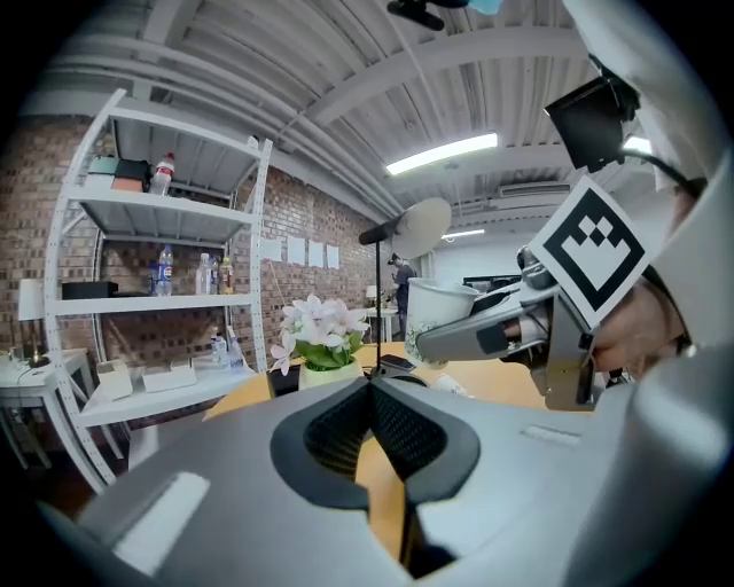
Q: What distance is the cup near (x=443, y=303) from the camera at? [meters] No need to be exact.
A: It's 0.14 m away.
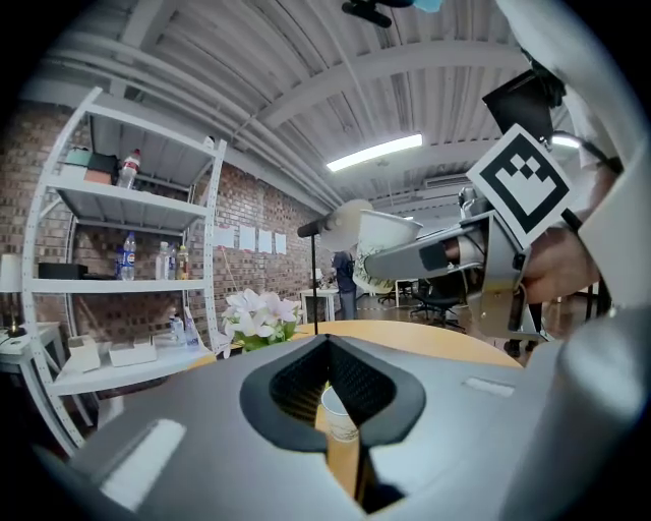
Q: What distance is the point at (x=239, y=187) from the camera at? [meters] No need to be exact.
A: It's 1.57 m away.
